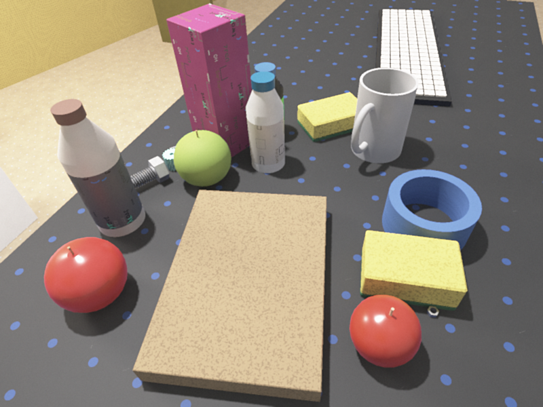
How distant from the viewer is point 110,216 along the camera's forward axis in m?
0.45

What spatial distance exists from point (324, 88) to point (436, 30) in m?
0.35

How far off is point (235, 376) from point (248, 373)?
11mm

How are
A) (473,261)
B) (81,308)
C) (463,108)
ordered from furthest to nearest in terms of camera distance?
(463,108) > (473,261) > (81,308)

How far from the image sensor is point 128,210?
0.46 meters

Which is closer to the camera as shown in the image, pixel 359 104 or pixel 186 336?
pixel 186 336

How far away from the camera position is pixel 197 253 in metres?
0.42

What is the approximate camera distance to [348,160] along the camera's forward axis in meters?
0.56

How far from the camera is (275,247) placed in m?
0.42

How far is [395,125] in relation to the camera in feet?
1.66

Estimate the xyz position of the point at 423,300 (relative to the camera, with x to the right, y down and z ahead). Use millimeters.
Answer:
(156, 99, 380)

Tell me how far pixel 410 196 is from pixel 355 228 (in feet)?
0.28

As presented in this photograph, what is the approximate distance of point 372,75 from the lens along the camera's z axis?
0.53m

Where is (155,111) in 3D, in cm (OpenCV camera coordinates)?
(-77.2, -61.4, 248.3)

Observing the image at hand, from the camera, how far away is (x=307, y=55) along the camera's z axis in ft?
2.67

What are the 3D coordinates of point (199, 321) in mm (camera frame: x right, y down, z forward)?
(-69, 114, 358)

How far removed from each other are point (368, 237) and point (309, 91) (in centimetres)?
39.4

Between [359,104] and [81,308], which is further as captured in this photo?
[359,104]

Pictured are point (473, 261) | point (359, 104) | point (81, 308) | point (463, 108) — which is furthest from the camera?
point (463, 108)

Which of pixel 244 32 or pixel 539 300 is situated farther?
pixel 244 32

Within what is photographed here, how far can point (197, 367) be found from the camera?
32.8 centimetres

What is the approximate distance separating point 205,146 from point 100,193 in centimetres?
14.1

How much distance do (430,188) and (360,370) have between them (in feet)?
0.80
